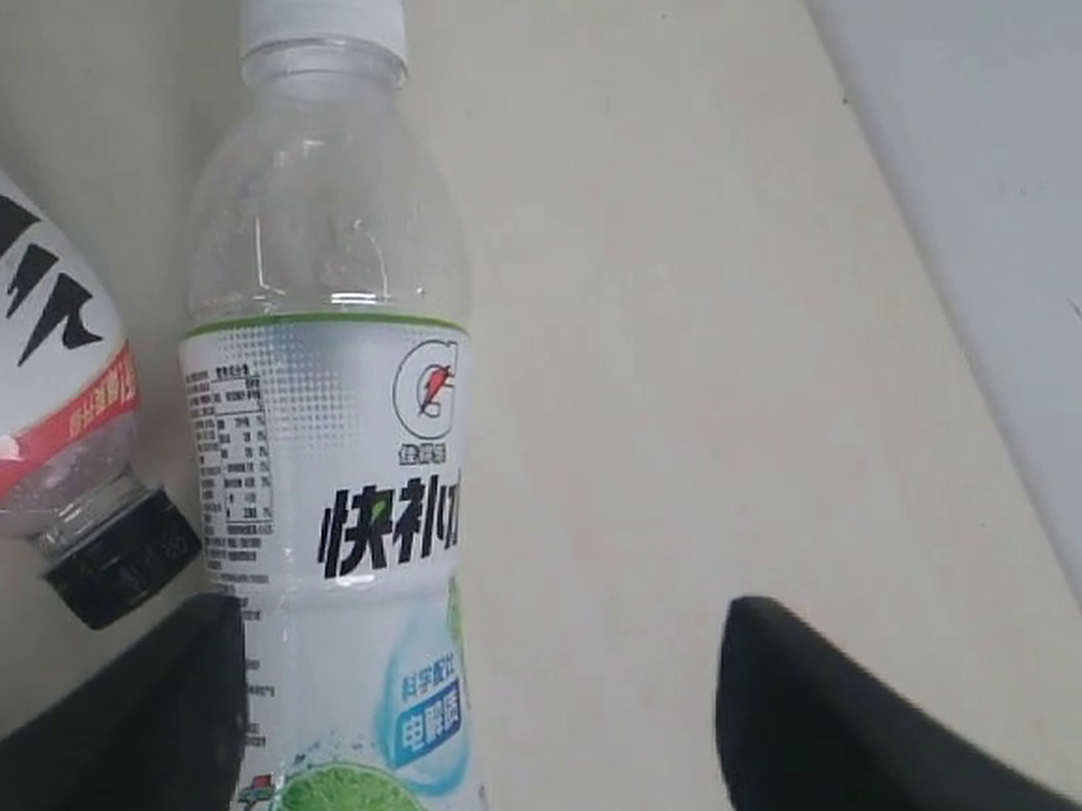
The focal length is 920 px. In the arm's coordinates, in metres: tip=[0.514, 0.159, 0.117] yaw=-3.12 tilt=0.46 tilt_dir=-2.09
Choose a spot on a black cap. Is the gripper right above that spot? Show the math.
Black cap: pixel (124, 557)
Going straight down, the gripper lands at: (388, 573)
Offset right in the image ≈ -0.054 m
Offset up in the image ≈ 0.002 m
Image right, in the arm's axes = (cos(yaw), sin(yaw)) = (cos(-3.12), sin(-3.12)) = (-1.000, -0.022)
Image up, in the arm's axes = (-sin(yaw), cos(yaw)) = (0.022, -1.000)
Move = offset right × image right + offset up × image up = -0.054 × (-1.000, -0.022) + 0.002 × (0.022, -1.000) = (0.054, -0.001) m
New position = tip + move = (0.514, 0.159) + (0.054, -0.001) = (0.568, 0.158) m
Length of the move = √(0.054² + (-0.001)²) = 0.054 m
Lined up (within 0.02 m)? 0.054 ≥ 0.02, so no
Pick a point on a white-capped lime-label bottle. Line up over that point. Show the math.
White-capped lime-label bottle: pixel (344, 537)
Going straight down, the gripper lands at: (388, 573)
Offset right in the image ≈ -0.010 m
Offset up in the image ≈ 0.008 m
Image right, in the arm's axes = (cos(yaw), sin(yaw)) = (cos(-3.12), sin(-3.12)) = (-1.000, -0.022)
Image up, in the arm's axes = (-sin(yaw), cos(yaw)) = (0.022, -1.000)
Move = offset right × image right + offset up × image up = -0.010 × (-1.000, -0.022) + 0.008 × (0.022, -1.000) = (0.010, -0.008) m
New position = tip + move = (0.514, 0.159) + (0.010, -0.008) = (0.524, 0.151) m
Length of the move = √(0.010² + (-0.008)²) = 0.013 m
Lined up to begin with (within 0.02 m)? 0.013 < 0.02, so yes
